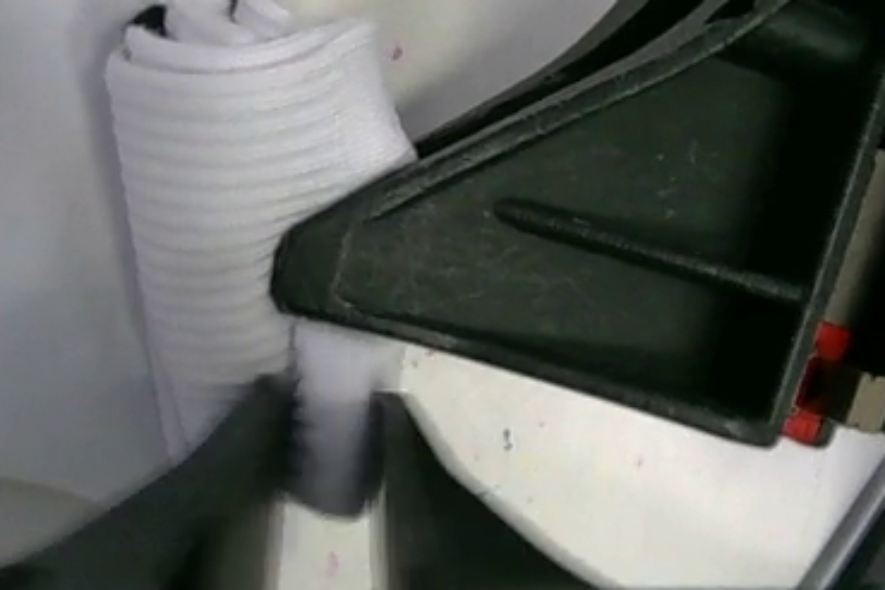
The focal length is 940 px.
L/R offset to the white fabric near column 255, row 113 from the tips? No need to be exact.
Left: 0.01 metres
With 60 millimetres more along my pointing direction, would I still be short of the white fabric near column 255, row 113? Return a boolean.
False
